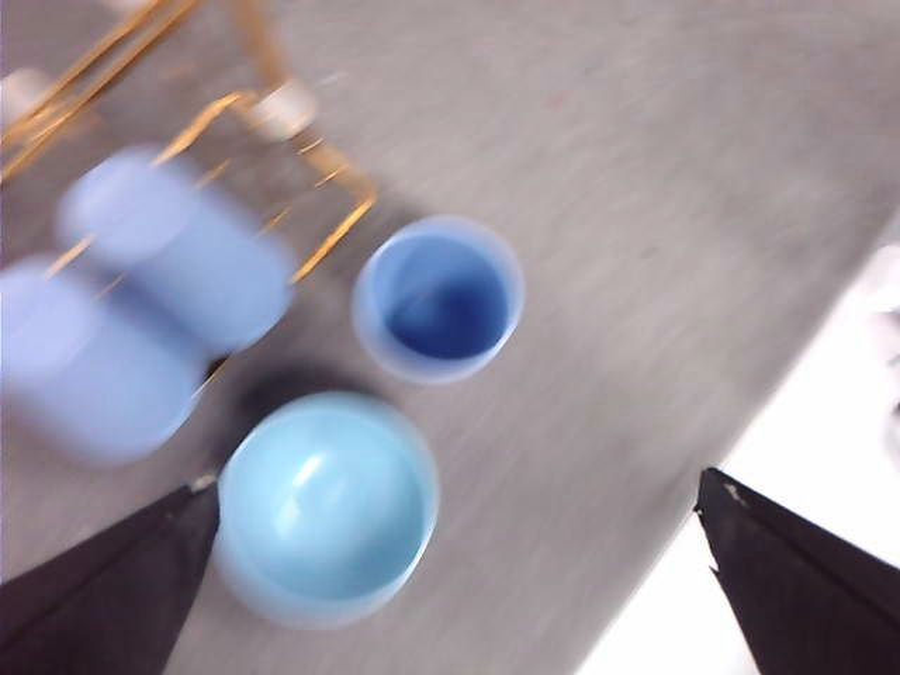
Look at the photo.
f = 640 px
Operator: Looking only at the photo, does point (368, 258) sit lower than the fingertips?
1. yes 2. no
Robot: 2. no
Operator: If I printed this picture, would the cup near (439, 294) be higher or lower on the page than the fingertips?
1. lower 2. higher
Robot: 2. higher
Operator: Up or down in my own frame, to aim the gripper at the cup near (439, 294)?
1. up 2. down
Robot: 2. down
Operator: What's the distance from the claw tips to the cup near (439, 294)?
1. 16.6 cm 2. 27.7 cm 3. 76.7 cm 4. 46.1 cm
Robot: 2. 27.7 cm
